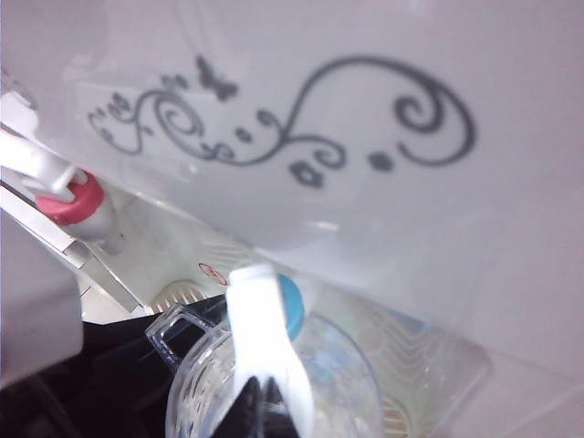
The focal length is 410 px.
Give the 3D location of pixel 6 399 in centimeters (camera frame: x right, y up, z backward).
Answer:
(-10.6, -6.6, -15.0)

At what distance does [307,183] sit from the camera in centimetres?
7.1

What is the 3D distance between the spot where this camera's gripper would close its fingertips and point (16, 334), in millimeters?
60

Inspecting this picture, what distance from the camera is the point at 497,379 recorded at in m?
0.09

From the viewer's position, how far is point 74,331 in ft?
0.38

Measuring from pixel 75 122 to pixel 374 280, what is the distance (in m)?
0.08

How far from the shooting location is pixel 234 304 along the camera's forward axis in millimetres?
115

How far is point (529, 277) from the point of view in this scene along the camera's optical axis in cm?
6.0

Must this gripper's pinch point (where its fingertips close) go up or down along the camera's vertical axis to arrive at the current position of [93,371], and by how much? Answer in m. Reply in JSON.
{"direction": "down", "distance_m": 0.025}

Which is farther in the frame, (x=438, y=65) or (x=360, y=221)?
(x=360, y=221)

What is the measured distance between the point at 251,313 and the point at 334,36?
82mm

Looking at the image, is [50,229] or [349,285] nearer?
[349,285]

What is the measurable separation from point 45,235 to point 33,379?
12.40 inches

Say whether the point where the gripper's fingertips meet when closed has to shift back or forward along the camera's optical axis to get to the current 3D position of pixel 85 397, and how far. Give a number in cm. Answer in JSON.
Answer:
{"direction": "forward", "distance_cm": 5.8}

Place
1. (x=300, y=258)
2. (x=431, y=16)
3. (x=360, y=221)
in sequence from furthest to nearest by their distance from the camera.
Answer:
(x=300, y=258) → (x=360, y=221) → (x=431, y=16)

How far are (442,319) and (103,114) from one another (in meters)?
0.08

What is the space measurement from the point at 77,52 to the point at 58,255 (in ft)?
1.35

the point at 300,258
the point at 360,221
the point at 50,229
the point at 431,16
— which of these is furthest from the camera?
the point at 50,229

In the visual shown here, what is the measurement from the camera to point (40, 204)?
0.17 metres

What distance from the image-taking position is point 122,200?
19.8 centimetres

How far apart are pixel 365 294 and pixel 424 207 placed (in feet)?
0.12

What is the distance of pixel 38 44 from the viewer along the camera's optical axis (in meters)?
0.09

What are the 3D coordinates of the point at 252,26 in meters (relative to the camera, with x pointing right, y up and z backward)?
(-0.006, 0.024, -0.052)

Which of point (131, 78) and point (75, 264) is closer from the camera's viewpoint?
point (131, 78)

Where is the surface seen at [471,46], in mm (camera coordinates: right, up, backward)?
(17, 17, -40)

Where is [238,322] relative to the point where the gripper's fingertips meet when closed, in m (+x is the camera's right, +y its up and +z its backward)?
(-0.007, 0.009, -0.015)

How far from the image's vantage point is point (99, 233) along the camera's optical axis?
19.0 centimetres
